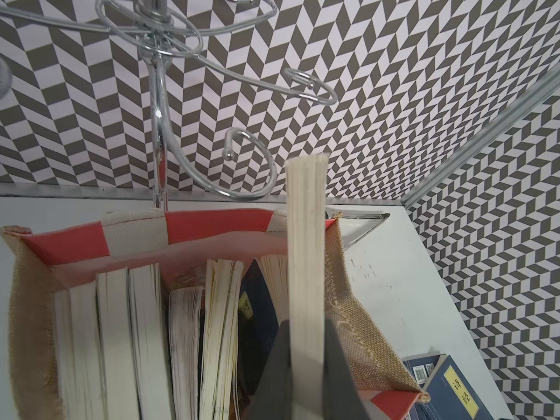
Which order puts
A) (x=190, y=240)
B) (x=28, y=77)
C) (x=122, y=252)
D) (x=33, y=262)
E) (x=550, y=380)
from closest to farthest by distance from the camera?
(x=33, y=262), (x=122, y=252), (x=190, y=240), (x=28, y=77), (x=550, y=380)

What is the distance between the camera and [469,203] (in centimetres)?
66.4

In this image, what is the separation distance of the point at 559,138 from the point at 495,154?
0.114 metres

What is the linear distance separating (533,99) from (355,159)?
0.422 meters

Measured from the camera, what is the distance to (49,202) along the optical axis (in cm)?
40.8

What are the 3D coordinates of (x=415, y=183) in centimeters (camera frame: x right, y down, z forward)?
(44.6, -7.9, 76.3)

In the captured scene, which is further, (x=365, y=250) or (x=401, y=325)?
(x=365, y=250)

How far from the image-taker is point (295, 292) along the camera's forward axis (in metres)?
0.070

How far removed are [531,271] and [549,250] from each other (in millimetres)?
59

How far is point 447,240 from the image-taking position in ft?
2.336

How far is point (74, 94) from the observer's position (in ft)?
1.051

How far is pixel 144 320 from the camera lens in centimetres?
17.4

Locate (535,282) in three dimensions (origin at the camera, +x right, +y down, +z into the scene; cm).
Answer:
(60.7, 16.2, 53.9)

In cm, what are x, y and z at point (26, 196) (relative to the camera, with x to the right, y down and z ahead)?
(-42.2, -2.1, 40.0)

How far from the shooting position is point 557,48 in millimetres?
463

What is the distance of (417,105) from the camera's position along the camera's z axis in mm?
493

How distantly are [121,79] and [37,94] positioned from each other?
0.336ft

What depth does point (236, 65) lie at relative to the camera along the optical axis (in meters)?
0.344

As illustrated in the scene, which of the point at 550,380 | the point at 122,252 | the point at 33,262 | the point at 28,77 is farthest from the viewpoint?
the point at 550,380

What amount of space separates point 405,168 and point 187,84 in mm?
598

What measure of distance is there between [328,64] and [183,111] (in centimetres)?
23.9

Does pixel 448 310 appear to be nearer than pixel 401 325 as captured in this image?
No

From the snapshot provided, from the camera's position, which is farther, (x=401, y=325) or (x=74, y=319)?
(x=401, y=325)
